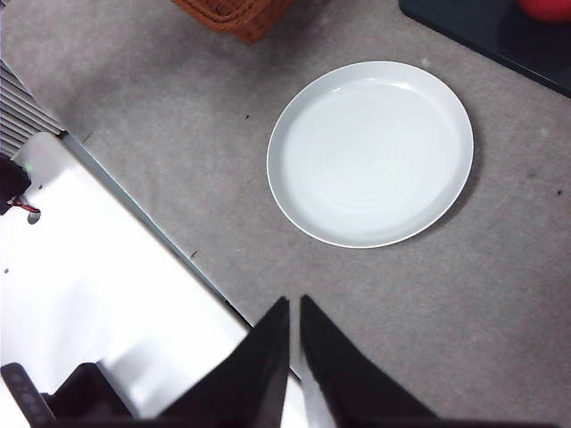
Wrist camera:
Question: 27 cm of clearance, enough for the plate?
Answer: yes

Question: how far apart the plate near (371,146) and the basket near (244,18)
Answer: 17.7 cm

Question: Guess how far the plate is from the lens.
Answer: 38.0 cm

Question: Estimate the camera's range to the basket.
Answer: 39.6 cm

